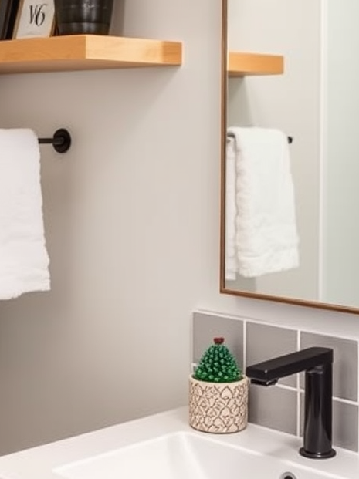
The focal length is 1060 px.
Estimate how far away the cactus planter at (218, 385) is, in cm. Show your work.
Edge pixels: (219, 337), (218, 434)
Physical size ≈ 16.0 cm
Size in the image = √((219 − 218)² + (434 − 337)²) = 97 px
Depth = focal length × physical size / size in the image = 1060 × 16.0 / 97 = 174.8 cm
